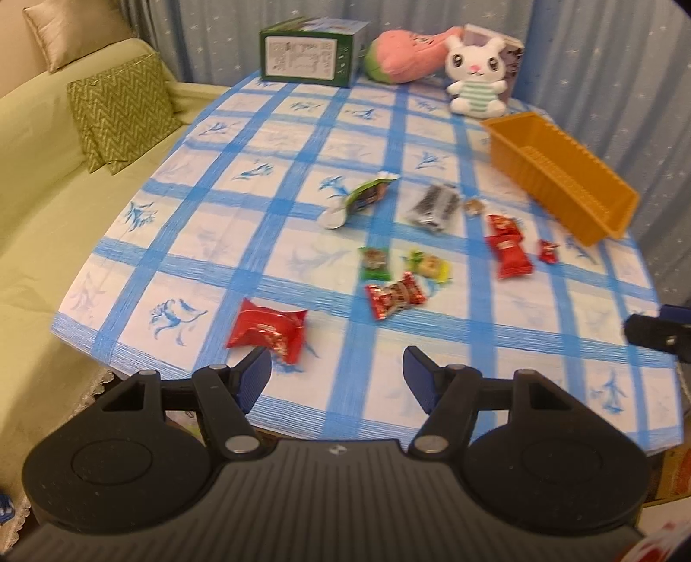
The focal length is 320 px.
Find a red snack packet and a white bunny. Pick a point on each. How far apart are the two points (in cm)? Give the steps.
Red snack packet: at (279, 330), depth ≈ 25.2 cm
White bunny: at (478, 69), depth ≈ 50.1 cm
Difference across the image ≈ 55.3 cm
Depth difference = 50.1 − 25.2 = 24.9 cm
Distance = √(difference across the image² + depth difference²) = √(55.3² + 24.9²) = 60.6 cm
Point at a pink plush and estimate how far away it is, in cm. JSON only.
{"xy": [399, 55], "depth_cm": 57.3}
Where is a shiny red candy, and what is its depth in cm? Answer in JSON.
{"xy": [514, 262], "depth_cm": 32.1}
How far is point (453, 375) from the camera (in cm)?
9.3
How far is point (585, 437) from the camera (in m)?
0.050
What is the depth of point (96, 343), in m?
0.254
